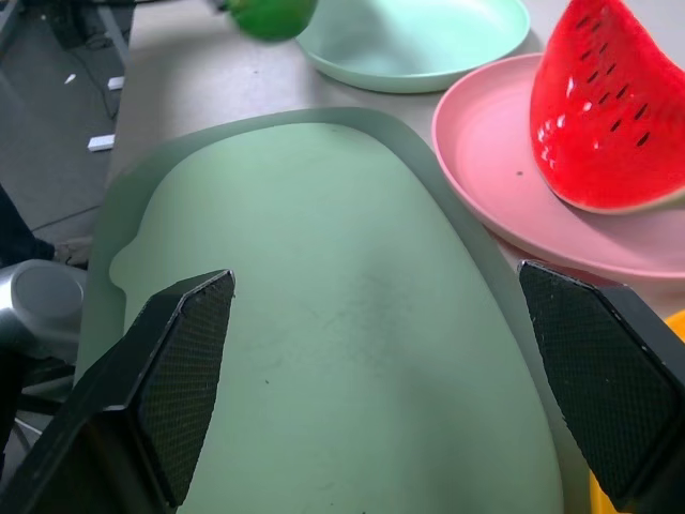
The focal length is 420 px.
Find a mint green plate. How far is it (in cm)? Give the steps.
Position in the image: (377, 45)
Edges: (301, 46), (517, 46)
Span in pixels = 517 − 301 = 216 px
Physical span ≈ 17.3 cm
Distance from the camera = focal length × physical span ÷ span in pixels = 420 × 17.3 ÷ 216 = 33.6 cm
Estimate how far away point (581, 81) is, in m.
0.227
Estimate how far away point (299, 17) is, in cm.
26.2
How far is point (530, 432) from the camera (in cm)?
16.3
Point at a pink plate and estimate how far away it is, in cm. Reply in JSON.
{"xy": [482, 139], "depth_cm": 27.0}
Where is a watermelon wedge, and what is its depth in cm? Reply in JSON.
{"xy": [607, 101], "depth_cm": 20.8}
